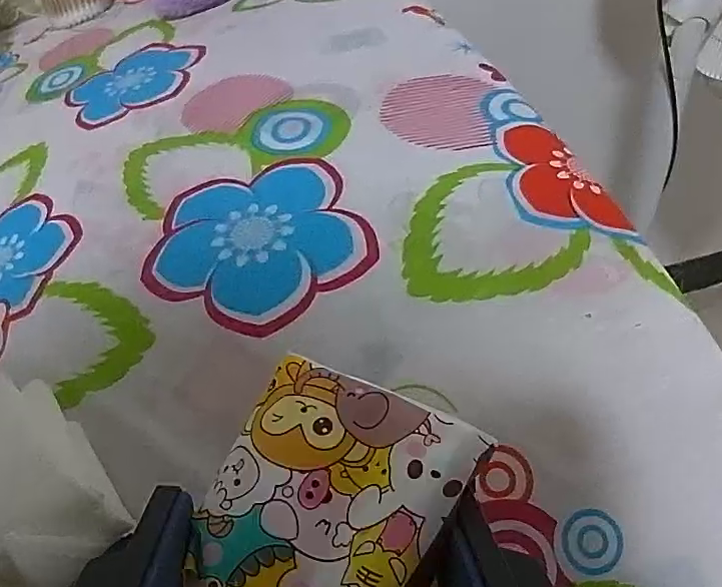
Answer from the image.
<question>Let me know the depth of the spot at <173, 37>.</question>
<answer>35.4 cm</answer>
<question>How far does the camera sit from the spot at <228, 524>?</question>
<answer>10.7 cm</answer>
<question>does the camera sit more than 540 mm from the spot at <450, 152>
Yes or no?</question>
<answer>no</answer>
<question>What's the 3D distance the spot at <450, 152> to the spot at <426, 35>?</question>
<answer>11.3 cm</answer>
